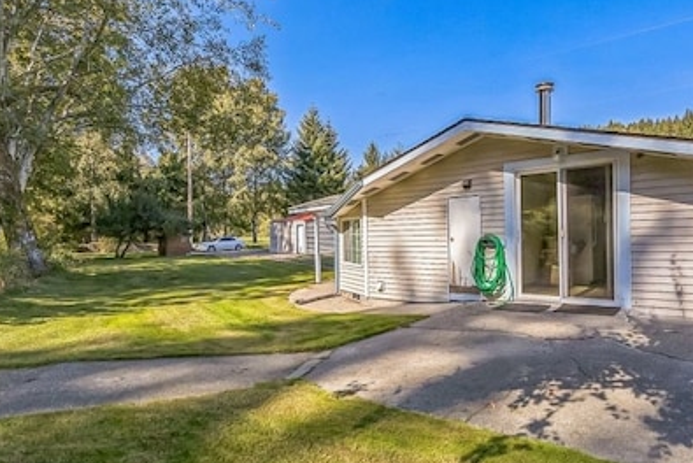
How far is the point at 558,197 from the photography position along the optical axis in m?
7.79

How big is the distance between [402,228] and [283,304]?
2750mm

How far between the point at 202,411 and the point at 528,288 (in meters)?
5.87

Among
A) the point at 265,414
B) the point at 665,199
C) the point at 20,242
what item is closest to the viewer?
the point at 265,414

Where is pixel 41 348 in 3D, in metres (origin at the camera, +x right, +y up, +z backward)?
(-3.56, -1.39, -6.52)

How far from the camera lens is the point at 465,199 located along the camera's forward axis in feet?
29.4

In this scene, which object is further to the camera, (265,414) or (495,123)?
(495,123)

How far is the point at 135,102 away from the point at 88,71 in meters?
1.50

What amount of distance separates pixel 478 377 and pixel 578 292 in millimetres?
4073

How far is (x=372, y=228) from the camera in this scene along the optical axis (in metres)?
10.7

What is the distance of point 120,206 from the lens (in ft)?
88.0

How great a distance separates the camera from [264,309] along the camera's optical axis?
9617 millimetres

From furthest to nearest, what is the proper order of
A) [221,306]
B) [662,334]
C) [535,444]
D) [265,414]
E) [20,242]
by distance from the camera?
[20,242], [221,306], [662,334], [265,414], [535,444]

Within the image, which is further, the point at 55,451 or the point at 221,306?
the point at 221,306

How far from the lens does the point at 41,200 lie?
22.4 meters

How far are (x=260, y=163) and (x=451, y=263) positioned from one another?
32472mm

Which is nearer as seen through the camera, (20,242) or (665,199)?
(665,199)

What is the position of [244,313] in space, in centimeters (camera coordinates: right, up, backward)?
(-172, -144, -925)

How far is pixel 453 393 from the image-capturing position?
422cm

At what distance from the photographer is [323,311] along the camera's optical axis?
30.3 feet

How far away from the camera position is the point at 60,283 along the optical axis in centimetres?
1436

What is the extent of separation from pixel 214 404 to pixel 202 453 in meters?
0.94

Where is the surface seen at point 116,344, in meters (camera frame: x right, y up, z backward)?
(-2.74, -1.38, -6.59)
